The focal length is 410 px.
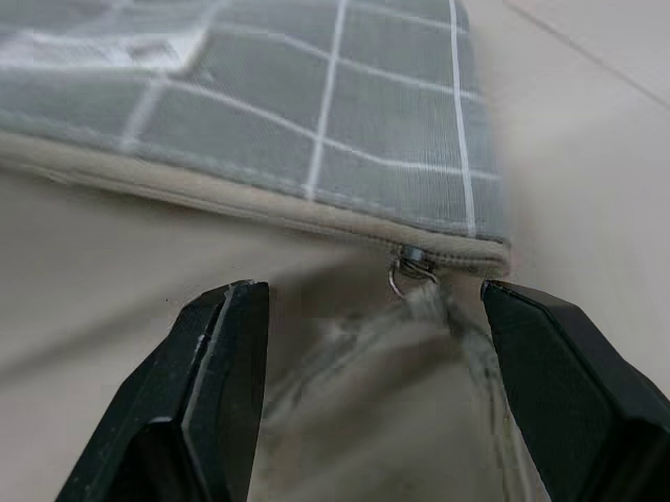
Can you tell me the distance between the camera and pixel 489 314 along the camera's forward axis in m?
0.093

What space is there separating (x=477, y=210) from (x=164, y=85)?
0.080 metres

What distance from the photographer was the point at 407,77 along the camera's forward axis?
132 millimetres

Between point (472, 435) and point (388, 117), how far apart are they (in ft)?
0.282

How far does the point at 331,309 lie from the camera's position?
4.15 inches

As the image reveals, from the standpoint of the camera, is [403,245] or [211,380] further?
[403,245]

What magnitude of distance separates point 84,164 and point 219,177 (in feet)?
0.088

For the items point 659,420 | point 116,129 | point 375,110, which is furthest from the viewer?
point 375,110

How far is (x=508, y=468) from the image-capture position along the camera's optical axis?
0.094m

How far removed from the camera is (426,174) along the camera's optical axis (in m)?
0.105

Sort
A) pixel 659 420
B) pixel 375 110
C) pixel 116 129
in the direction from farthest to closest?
pixel 375 110 → pixel 116 129 → pixel 659 420

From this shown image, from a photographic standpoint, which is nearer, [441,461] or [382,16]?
[441,461]

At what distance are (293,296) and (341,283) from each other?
0.013 meters

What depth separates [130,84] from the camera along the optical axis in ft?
0.304

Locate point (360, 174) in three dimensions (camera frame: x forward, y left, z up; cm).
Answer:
(9.9, -0.8, 1.8)

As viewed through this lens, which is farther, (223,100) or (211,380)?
(223,100)

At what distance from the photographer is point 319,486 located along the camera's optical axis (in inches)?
3.59

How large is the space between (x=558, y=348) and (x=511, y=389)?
0.064 feet

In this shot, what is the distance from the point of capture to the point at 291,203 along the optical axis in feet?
0.291

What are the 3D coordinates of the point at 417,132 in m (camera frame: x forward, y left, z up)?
(0.115, -0.025, 0.033)

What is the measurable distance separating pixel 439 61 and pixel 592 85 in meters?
0.078

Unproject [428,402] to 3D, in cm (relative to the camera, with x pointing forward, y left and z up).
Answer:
(10.0, -2.4, -3.7)

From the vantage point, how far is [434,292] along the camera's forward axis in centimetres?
10.0
